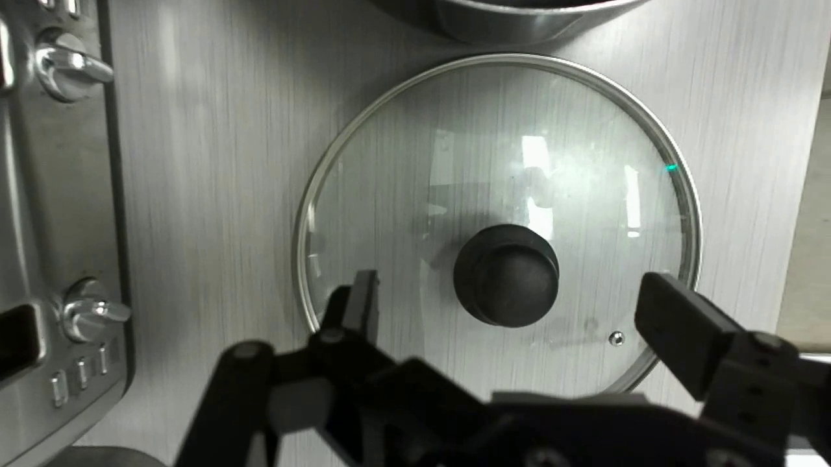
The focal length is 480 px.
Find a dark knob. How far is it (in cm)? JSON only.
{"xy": [506, 270], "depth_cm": 25.9}
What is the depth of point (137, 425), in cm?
32.9
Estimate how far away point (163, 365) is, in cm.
32.2
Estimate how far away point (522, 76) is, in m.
0.289
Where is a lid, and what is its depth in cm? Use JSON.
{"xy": [500, 190], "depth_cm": 30.2}
